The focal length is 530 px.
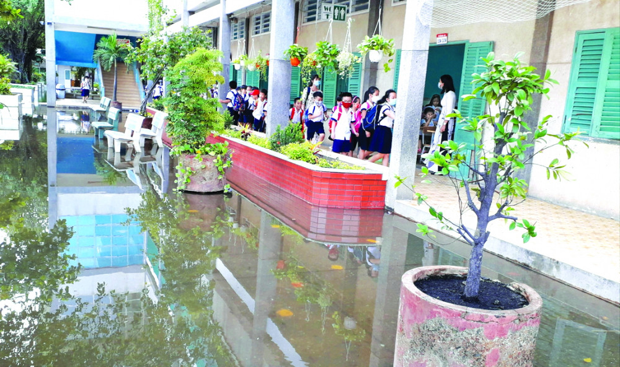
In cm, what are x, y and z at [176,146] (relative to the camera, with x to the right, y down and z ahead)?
(-226, -62, 903)

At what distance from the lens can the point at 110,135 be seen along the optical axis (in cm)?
1278

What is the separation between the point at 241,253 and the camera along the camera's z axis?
5891mm

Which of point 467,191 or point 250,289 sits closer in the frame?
point 467,191

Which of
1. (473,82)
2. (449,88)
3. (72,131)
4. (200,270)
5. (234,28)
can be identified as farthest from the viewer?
(234,28)

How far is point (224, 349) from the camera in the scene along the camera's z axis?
12.5ft

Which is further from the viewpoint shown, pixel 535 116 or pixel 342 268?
pixel 535 116

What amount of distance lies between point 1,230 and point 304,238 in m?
3.60

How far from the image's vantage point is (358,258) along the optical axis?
19.7 feet

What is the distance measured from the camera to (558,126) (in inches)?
328

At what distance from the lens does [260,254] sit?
19.4 ft

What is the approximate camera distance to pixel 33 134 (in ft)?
51.8

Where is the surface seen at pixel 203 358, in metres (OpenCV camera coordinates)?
(-0.73, 1.20, 3.66)

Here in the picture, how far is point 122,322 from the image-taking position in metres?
4.12

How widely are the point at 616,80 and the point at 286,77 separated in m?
5.93

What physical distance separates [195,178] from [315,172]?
6.66ft

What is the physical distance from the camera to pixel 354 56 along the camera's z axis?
10.2 metres

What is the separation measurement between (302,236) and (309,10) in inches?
415

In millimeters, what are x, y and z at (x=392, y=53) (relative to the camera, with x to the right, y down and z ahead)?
(1375, -2168, 8883)

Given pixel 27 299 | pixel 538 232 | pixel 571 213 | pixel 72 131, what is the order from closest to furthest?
1. pixel 27 299
2. pixel 538 232
3. pixel 571 213
4. pixel 72 131

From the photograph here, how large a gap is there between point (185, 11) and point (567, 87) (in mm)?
13898

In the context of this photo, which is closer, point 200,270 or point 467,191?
point 467,191

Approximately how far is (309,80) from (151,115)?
20.6 ft
